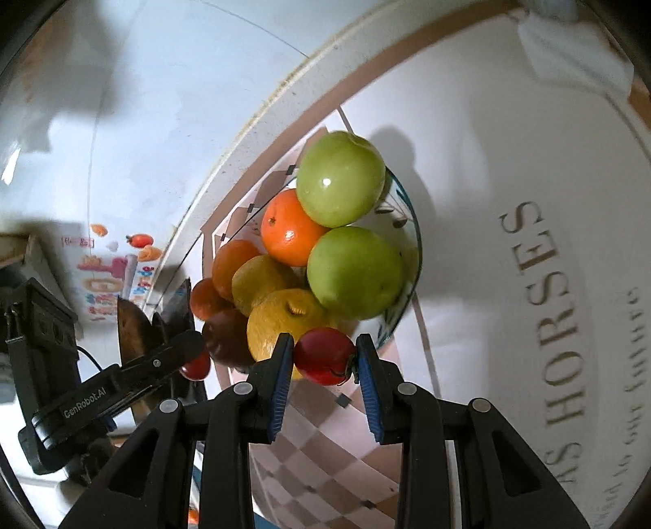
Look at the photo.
<question>Please report the distance between the lens and the surface at (144,114).
(A) 18.3 cm
(B) 26.6 cm</question>
<answer>A</answer>
<question>Please report the distance between the lens and the surface at (300,486).
(A) 110.1 cm
(B) 22.4 cm
(C) 64.8 cm
(D) 38.1 cm</question>
<answer>B</answer>
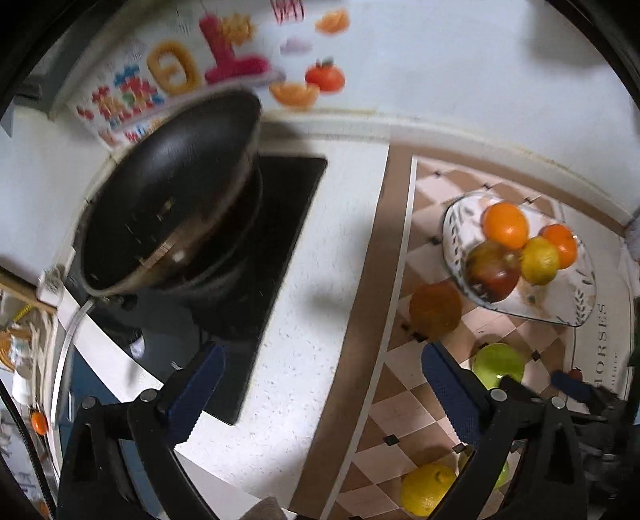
<question>Please report the distance between the lens and the surface at (441,299).
(A) 20.9 cm
(B) 11.8 cm</question>
<answer>A</answer>
<question>Please report the distance between the lens and the surface at (271,421).
(A) 56.7 cm
(B) 23.9 cm
(C) 36.8 cm
(D) 87.5 cm</question>
<answer>B</answer>
